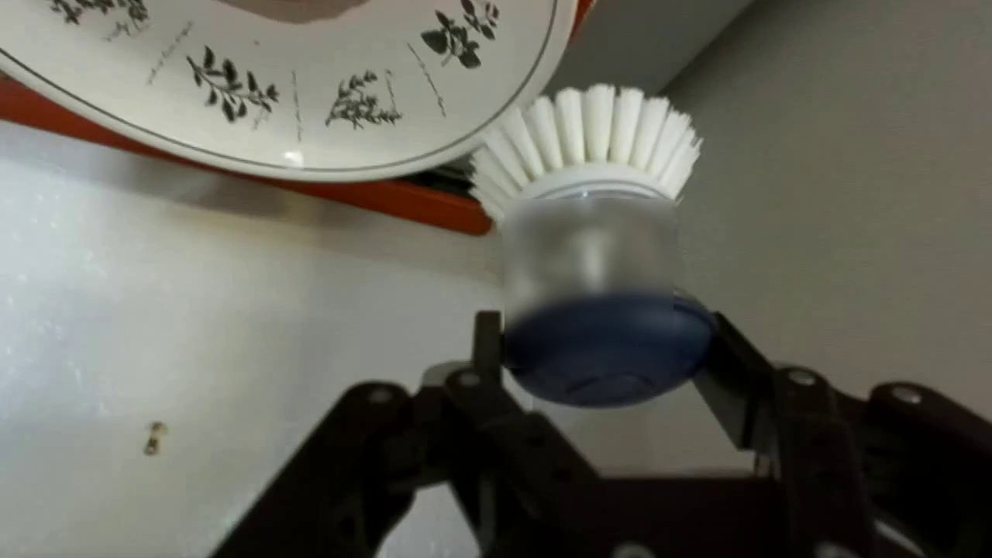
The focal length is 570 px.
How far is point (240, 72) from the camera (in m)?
0.374
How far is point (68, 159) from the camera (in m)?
0.438
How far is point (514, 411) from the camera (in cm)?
10.4
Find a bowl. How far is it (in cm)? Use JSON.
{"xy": [311, 144], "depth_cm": 38.7}
